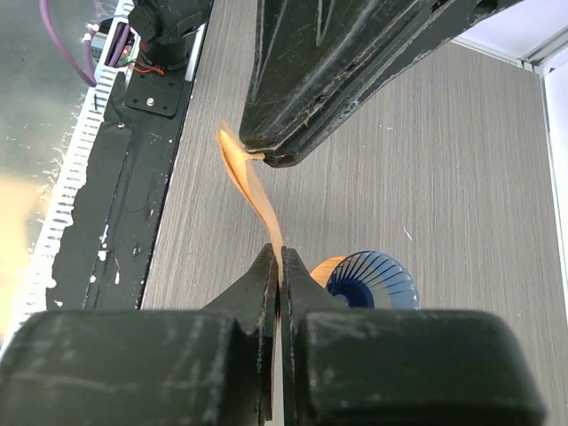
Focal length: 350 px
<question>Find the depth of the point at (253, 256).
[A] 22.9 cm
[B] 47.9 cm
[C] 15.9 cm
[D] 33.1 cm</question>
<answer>[B] 47.9 cm</answer>
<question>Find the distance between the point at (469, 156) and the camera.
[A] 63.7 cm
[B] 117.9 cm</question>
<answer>[A] 63.7 cm</answer>
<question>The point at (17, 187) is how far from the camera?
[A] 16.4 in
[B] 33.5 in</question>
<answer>[A] 16.4 in</answer>
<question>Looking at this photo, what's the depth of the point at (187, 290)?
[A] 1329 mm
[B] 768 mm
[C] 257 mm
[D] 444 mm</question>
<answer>[D] 444 mm</answer>
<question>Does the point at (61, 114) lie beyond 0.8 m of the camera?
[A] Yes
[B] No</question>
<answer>[B] No</answer>
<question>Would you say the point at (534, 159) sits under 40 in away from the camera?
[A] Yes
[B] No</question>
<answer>[A] Yes</answer>
